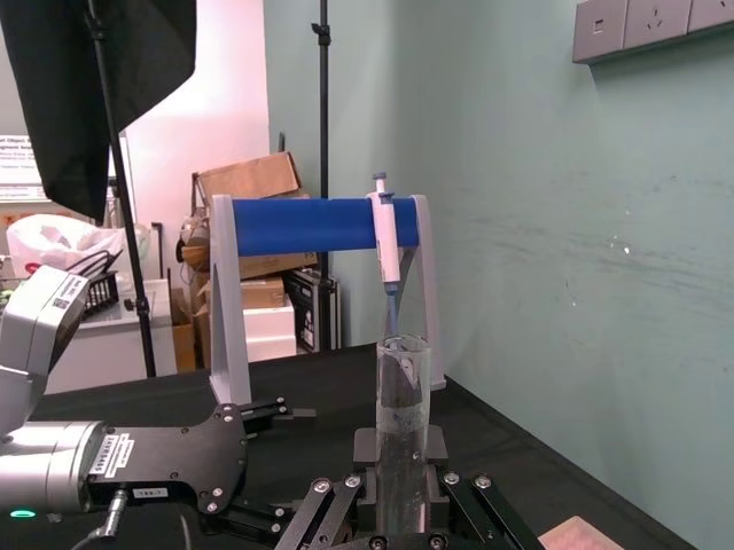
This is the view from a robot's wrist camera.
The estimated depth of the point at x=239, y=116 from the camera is 95.1 inches.
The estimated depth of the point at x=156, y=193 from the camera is 93.2 inches.
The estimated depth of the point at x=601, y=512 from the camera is 16.8 inches.
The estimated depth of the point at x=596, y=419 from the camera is 31.4 inches.
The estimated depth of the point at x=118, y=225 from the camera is 63.7 inches.
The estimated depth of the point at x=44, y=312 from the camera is 8.3 inches.
